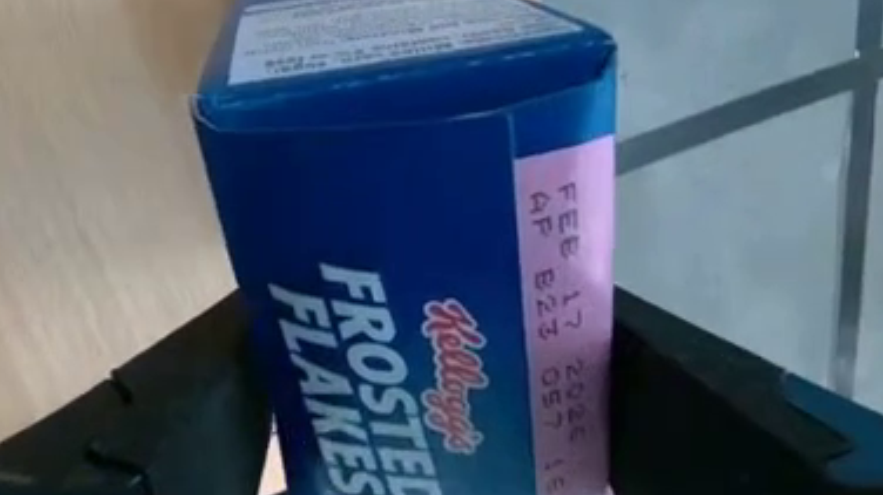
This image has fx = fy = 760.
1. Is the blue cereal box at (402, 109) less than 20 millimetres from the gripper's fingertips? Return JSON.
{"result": false}
